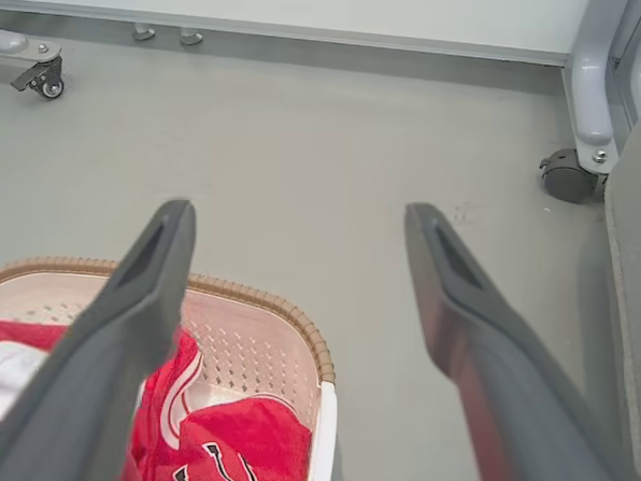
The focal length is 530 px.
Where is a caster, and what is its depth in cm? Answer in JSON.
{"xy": [568, 183], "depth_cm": 59.5}
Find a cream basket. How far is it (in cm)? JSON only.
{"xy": [262, 348], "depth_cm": 40.2}
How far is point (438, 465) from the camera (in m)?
0.43
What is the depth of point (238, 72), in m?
0.83
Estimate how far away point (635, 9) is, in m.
0.61
